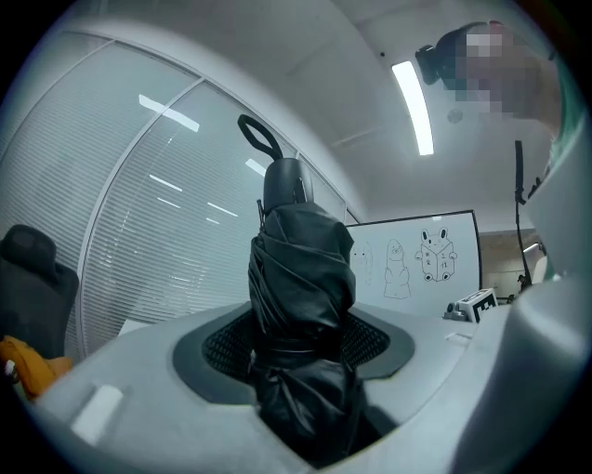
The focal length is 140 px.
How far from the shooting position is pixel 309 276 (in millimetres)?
80

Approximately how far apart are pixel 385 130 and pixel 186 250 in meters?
2.730

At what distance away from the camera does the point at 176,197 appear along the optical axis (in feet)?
2.026

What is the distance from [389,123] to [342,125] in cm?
71.6

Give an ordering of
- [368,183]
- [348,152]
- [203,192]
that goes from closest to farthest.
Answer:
[203,192]
[348,152]
[368,183]

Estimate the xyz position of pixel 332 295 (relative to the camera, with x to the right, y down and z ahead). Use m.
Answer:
(0.022, 0.036, 0.081)

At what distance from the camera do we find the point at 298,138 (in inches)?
54.38

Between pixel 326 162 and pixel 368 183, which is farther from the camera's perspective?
pixel 368 183

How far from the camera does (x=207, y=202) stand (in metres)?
0.750

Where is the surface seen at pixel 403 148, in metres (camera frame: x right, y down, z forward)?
(1.761, -1.448, 1.723)

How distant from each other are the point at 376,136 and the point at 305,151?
1.313 metres

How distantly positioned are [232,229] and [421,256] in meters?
1.279

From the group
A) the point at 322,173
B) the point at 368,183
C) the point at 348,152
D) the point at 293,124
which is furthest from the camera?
the point at 368,183

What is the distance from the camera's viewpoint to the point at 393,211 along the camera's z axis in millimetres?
2639

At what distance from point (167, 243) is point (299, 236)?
845 mm

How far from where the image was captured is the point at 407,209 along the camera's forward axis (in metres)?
2.425

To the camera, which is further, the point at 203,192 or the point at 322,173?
the point at 322,173

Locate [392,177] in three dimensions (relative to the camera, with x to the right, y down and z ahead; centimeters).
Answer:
(189.6, -115.7, 231.4)

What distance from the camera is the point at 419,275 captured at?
73.7 centimetres

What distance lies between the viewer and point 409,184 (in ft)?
7.448

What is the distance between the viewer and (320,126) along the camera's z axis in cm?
171.8

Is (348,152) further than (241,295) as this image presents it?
Yes

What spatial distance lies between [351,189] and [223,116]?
2186mm
